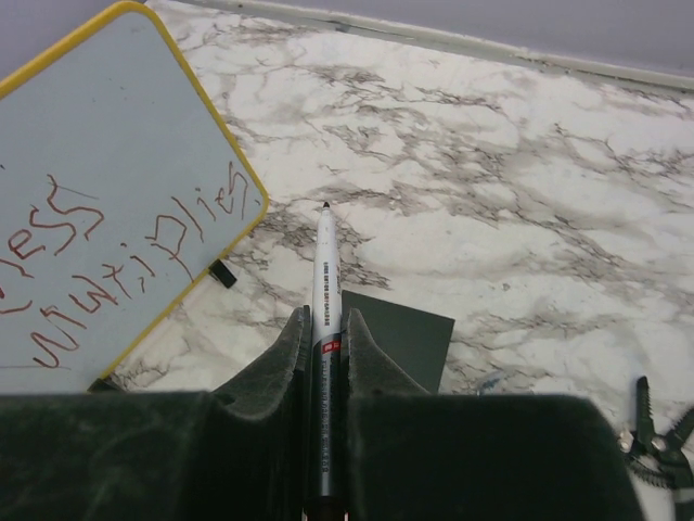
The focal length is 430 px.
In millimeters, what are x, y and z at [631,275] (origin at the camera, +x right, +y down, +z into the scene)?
(248, 10, 372)

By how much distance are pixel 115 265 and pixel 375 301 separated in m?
0.211

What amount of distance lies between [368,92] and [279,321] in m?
0.302

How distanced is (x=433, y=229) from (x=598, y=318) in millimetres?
163

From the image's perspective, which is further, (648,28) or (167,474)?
(648,28)

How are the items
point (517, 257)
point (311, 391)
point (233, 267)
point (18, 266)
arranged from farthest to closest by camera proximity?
point (233, 267) → point (517, 257) → point (18, 266) → point (311, 391)

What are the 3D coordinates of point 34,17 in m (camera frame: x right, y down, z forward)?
(-0.434, -0.337, 0.577)

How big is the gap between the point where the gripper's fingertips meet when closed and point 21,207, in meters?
0.242

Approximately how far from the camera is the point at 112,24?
0.263 metres

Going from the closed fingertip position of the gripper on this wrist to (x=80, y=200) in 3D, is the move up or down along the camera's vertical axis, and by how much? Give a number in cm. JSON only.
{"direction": "up", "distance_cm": 6.3}

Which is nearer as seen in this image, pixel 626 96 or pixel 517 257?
pixel 517 257

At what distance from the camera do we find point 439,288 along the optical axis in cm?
38.8

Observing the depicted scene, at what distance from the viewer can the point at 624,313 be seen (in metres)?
0.357

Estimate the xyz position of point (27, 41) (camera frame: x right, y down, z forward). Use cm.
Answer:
(-44.5, -30.5, 58.0)

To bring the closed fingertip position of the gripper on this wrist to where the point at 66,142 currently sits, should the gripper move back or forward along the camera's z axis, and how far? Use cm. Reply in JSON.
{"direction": "forward", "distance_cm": 12.2}

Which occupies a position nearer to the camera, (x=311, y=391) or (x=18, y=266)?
(x=311, y=391)

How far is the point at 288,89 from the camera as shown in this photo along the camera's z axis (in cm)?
53.4

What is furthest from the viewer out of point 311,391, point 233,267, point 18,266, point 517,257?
point 233,267

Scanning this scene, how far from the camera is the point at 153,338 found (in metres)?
0.398

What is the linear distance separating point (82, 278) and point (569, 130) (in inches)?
19.03

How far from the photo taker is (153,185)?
327 millimetres

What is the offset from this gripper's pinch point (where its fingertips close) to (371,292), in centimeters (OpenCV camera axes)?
(2.5, 0.7, 24.5)

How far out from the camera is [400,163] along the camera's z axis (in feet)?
1.505

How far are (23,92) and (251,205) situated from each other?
0.195 m

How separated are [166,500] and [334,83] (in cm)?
55.2

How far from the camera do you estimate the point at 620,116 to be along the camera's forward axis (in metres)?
0.454

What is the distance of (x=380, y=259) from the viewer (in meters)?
0.408
